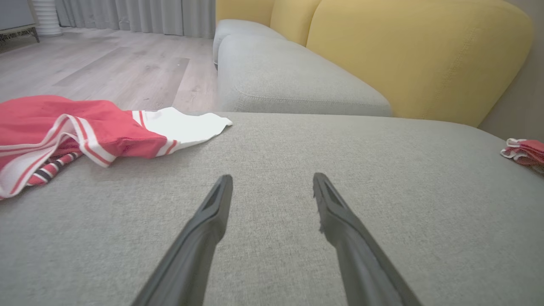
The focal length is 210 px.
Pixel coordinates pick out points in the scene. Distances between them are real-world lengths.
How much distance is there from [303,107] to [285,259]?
0.51m

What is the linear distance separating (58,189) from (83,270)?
97 mm

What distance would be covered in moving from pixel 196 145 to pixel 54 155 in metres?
0.14

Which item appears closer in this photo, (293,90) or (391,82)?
(293,90)

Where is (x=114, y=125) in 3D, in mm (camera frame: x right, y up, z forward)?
(-174, 41, 226)

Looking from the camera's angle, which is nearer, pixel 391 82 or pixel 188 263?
pixel 188 263

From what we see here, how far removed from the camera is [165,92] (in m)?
1.33

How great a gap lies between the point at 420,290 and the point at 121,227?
243 millimetres

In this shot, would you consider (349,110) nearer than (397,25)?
Yes

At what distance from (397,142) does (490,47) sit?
20.63 inches

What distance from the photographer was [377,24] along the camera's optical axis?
2.731 feet

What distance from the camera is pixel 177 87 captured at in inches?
55.97

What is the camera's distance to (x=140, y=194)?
0.629 ft

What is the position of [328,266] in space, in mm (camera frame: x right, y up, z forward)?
(44, -82, 163)

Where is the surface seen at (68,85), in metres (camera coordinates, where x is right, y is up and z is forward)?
(-1.255, 0.476, 1.222)

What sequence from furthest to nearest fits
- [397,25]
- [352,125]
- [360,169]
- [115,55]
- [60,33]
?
[60,33]
[115,55]
[397,25]
[352,125]
[360,169]

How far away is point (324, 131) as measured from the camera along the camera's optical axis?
0.34m

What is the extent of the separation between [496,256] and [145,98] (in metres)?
1.48

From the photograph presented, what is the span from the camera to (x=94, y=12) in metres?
2.69

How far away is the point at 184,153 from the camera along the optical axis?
24.6cm

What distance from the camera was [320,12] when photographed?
130.9 cm

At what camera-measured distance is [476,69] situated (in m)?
0.57

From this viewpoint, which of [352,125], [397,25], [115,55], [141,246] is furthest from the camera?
[115,55]
